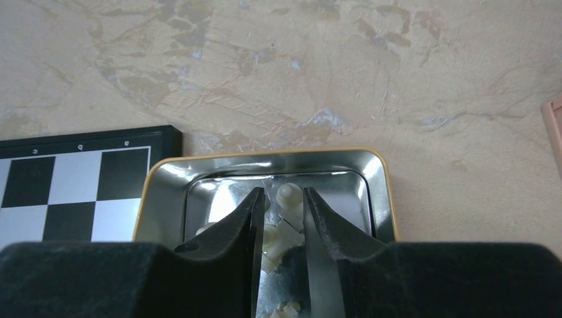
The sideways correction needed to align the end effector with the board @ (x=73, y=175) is 0.132 metres left.
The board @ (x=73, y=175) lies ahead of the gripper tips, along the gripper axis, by 0.024 metres.
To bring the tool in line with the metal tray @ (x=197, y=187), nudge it left.
